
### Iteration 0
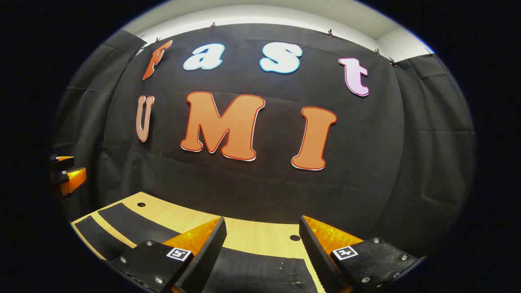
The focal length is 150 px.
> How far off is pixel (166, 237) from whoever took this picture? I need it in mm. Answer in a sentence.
From where the picture was taken, pixel (166, 237) is about 343 mm away.
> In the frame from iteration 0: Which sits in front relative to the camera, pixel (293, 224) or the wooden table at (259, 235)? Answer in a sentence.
The nearer to the camera, of pixel (293, 224) and the wooden table at (259, 235), is the wooden table at (259, 235).

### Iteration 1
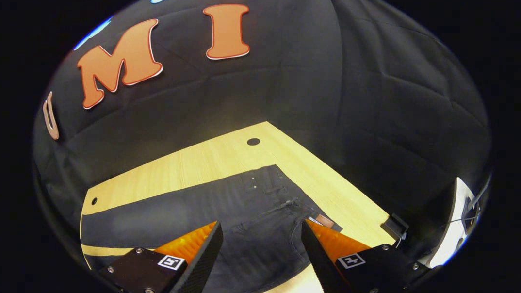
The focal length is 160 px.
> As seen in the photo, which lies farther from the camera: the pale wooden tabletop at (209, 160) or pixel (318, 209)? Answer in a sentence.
Of the pale wooden tabletop at (209, 160) and pixel (318, 209), the one with the larger depth is the pale wooden tabletop at (209, 160).
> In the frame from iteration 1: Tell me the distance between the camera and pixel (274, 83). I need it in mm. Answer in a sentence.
Measured from the camera, pixel (274, 83) is 631 mm away.
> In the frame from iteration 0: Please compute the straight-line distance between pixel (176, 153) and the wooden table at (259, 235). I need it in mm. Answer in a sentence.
A straight line from pixel (176, 153) to the wooden table at (259, 235) would be 590 mm long.
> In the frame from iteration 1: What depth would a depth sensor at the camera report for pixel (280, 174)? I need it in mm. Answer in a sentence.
The distance from the camera to pixel (280, 174) comes out to 461 mm.
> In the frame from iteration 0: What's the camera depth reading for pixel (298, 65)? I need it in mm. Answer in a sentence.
From the look of it, pixel (298, 65) is 567 mm from the camera.
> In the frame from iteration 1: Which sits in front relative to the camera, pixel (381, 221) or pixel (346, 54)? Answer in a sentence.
Of pixel (381, 221) and pixel (346, 54), the lower depth value goes to pixel (381, 221).
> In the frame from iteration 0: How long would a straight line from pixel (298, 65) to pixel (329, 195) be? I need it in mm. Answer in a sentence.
Pixel (329, 195) lies at a distance from pixel (298, 65) of about 734 mm.
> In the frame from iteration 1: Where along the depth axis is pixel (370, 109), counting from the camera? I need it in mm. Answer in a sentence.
The distance from the camera to pixel (370, 109) comes out to 570 mm.
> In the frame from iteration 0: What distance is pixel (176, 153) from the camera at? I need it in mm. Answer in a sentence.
From where the picture was taken, pixel (176, 153) is about 612 mm away.
